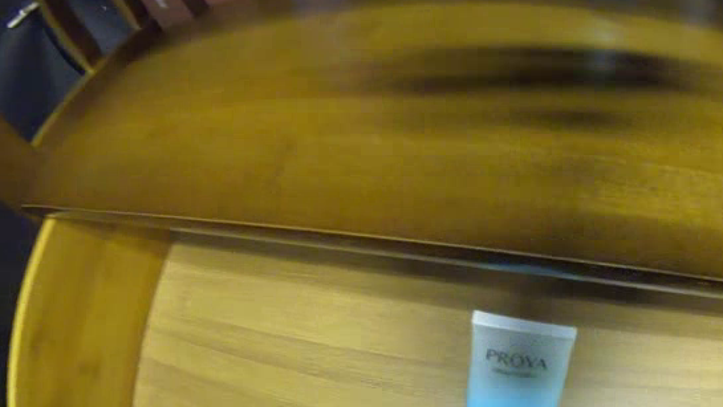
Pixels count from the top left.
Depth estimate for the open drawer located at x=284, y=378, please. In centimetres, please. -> about 21.1 centimeters
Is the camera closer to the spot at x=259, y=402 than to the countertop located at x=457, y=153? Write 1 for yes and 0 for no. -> 0
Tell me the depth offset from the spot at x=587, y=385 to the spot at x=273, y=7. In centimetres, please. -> about 5.5 centimeters
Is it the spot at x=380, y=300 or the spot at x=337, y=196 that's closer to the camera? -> the spot at x=337, y=196
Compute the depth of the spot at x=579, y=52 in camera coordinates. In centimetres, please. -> about 12.0 centimeters
